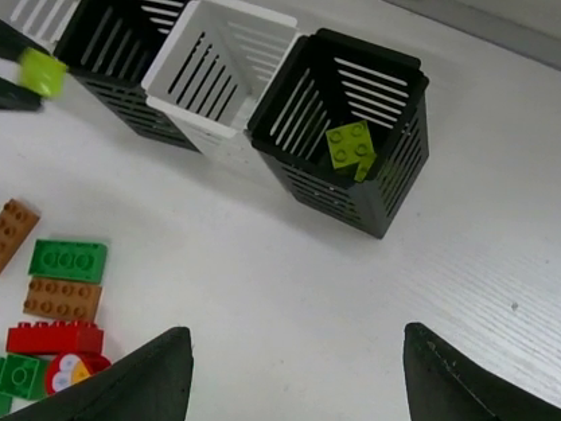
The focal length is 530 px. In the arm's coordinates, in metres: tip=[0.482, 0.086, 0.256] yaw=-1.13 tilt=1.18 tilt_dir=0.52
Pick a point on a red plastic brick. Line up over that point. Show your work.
Red plastic brick: at (42, 338)
Spot straight below the gripper: (379, 391)
Gap right in the picture ≈ -0.249 m
Gap up in the picture ≈ 0.044 m
Picture right, in the arm's axes = (cos(yaw), sin(yaw)) = (cos(-1.13), sin(-1.13)) = (0.427, -0.904)
Picture up, in the arm's axes = (-sin(yaw), cos(yaw)) = (0.904, 0.427)
Move = gap right × picture right + gap up × picture up = -0.249 × (0.427, -0.904) + 0.044 × (0.904, 0.427) = (-0.067, 0.244) m
Goal = tip + move = (0.482, 0.086) + (-0.067, 0.244) = (0.415, 0.330) m
Length of the move = √((-0.067)² + 0.244²) = 0.253 m
Lined up before moving (within 0.02 m)? 0.253 ≥ 0.02, so no
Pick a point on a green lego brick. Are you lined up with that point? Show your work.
Green lego brick: at (58, 260)
Spot straight below the gripper: (379, 391)
Gap right in the picture ≈ -0.256 m
Gap up in the picture ≈ 0.112 m
Picture right, in the arm's axes = (cos(yaw), sin(yaw)) = (cos(-1.13), sin(-1.13)) = (0.427, -0.904)
Picture up, in the arm's axes = (-sin(yaw), cos(yaw)) = (0.904, 0.427)
Move = gap right × picture right + gap up × picture up = -0.256 × (0.427, -0.904) + 0.112 × (0.904, 0.427) = (-0.008, 0.279) m
Goal = tip + move = (0.482, 0.086) + (-0.008, 0.279) = (0.474, 0.365) m
Length of the move = √((-0.008)² + 0.279²) = 0.279 m
Lined up (within 0.02 m)? 0.279 ≥ 0.02, so no
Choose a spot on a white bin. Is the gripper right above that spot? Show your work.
White bin: at (36, 0)
Spot straight below the gripper: (379, 391)
Gap right in the picture ≈ -0.249 m
Gap up in the picture ≈ 0.305 m
Picture right, in the arm's axes = (cos(yaw), sin(yaw)) = (cos(-1.13), sin(-1.13)) = (0.427, -0.904)
Picture up, in the arm's axes = (-sin(yaw), cos(yaw)) = (0.904, 0.427)
Move = gap right × picture right + gap up × picture up = -0.249 × (0.427, -0.904) + 0.305 × (0.904, 0.427) = (0.169, 0.355) m
Goal = tip + move = (0.482, 0.086) + (0.169, 0.355) = (0.651, 0.441) m
Length of the move = √(0.169² + 0.355²) = 0.393 m
Lined up (within 0.02 m)? 0.393 ≥ 0.02, so no
